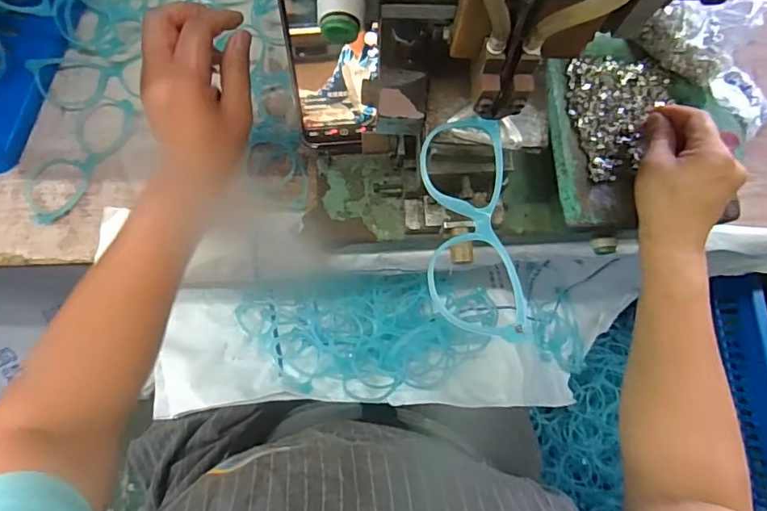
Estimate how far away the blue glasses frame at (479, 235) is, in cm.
29.3
